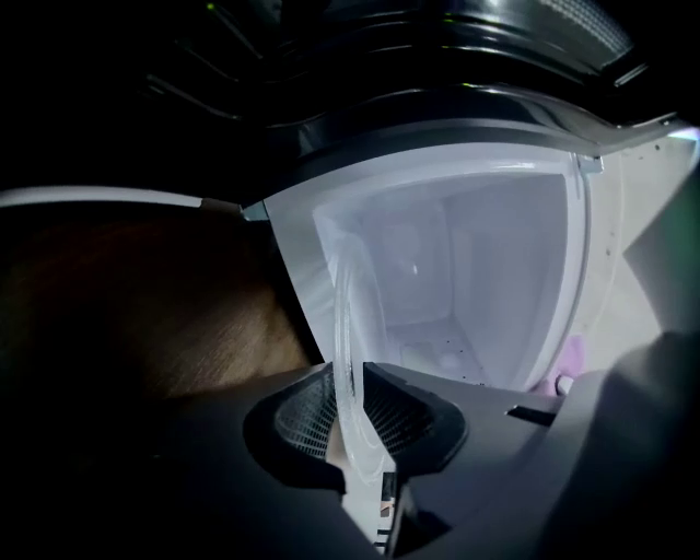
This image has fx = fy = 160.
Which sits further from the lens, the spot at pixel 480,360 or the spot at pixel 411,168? I think the spot at pixel 480,360.
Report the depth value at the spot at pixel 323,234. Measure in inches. It's roughly 4.0 in from the lens.
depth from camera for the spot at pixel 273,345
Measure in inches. It's 4.3 in away.
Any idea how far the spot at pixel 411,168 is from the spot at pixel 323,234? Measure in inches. My estimate is 2.5 in.
